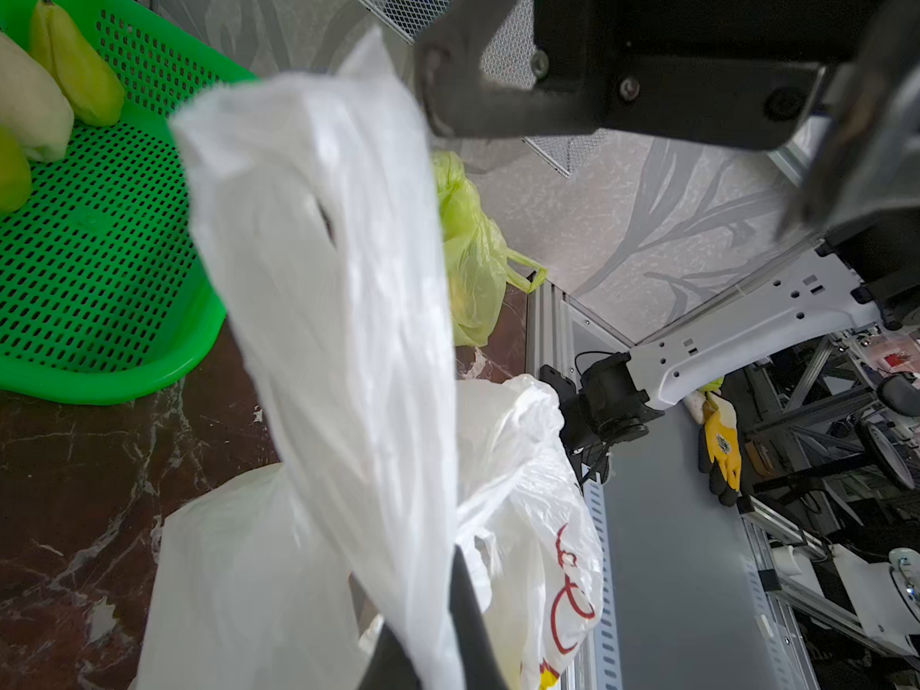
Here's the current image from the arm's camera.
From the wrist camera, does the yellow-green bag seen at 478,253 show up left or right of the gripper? Right, that's it.
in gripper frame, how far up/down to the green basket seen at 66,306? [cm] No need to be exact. The gripper should go 3 centimeters down.
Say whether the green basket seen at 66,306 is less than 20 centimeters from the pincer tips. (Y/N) N
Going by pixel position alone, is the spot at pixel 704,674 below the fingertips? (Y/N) Y.
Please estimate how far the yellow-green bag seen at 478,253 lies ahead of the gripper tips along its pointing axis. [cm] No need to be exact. Approximately 37 centimeters.
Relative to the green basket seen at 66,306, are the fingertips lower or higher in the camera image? The fingertips are lower in the camera image.
